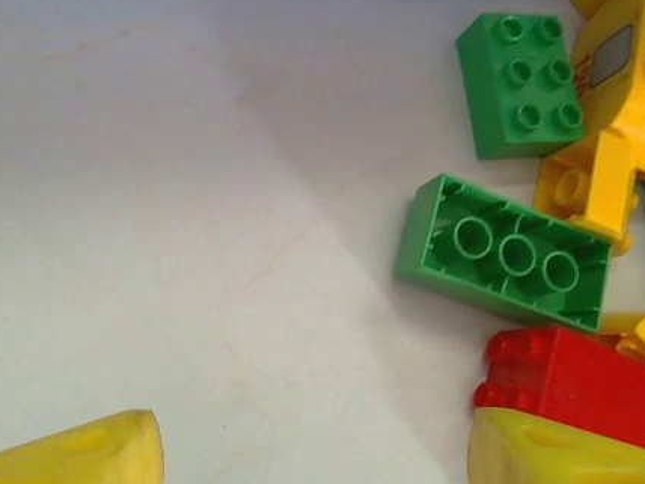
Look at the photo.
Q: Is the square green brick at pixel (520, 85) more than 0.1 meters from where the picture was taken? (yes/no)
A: yes
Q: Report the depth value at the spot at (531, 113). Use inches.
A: about 7.9 inches
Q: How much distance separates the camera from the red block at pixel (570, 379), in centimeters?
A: about 17.3 centimeters
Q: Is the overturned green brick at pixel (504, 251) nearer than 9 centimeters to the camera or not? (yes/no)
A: no
